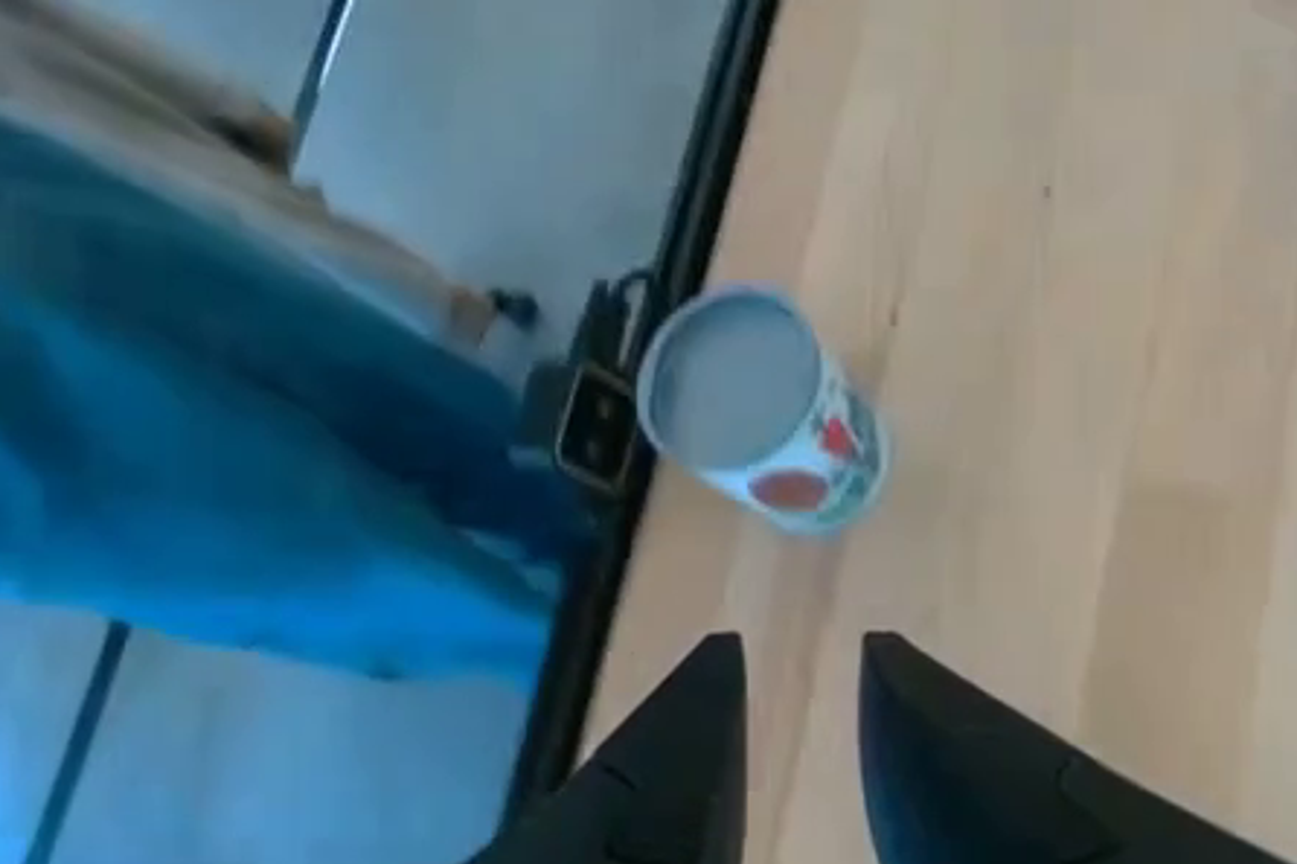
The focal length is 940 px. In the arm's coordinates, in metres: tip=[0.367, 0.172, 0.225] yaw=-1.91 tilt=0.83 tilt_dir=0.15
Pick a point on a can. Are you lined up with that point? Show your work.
Can: at (760, 417)
Going straight down, the gripper lands at: (1084, 796)
Gap right in the picture ~ -0.076 m
Gap up in the picture ~ 0.117 m
Picture right, in the arm's axes = (cos(yaw), sin(yaw)) = (cos(-1.91), sin(-1.91)) = (-0.333, -0.943)
Picture up, in the arm's axes = (-sin(yaw), cos(yaw)) = (0.943, -0.333)
Move = gap right * picture right + gap up * picture up = -0.076 * (-0.333, -0.943) + 0.117 * (0.943, -0.333) = (0.136, 0.033) m
New position = tip + move = (0.367, 0.172) + (0.136, 0.033) = (0.503, 0.205) m
Length of the move = sqrt(0.136**2 + 0.033**2) = 0.140 m
Lined up (within 0.02 m)? 0.140 >= 0.02, so no
